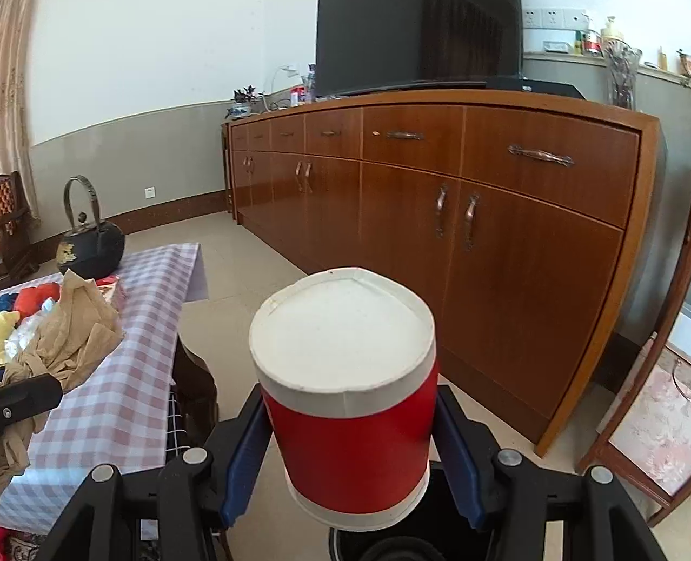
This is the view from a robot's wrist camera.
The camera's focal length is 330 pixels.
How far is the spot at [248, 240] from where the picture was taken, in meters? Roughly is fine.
2.03 m
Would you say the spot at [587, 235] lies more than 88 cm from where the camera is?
No
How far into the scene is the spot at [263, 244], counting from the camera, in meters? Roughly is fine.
1.94 m
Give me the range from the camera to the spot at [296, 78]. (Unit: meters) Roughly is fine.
1.98 m
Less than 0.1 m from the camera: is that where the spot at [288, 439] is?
Yes
